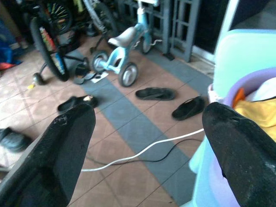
<question>The spot at (73, 89) is how far from the camera, in inches? Round it.</question>
<answer>~48 inches.</answer>
<question>What is the Euclidean distance between the spot at (182, 77) and the spot at (188, 172), in inches? Round it.</question>
<answer>~24 inches.</answer>
<question>Is the spot at (188, 172) at a shallower depth than the spot at (141, 43)?</question>
<answer>Yes.</answer>
<question>depth from camera for the spot at (53, 48)
(in inches) Round it.</question>
<answer>~46 inches.</answer>
<question>Guess how far the spot at (182, 77) is from the lens. (in inches) Round it.</question>
<answer>~46 inches.</answer>
<question>Looking at this photo, what's the depth of the spot at (91, 66), in inches? Round it.</question>
<answer>~47 inches.</answer>
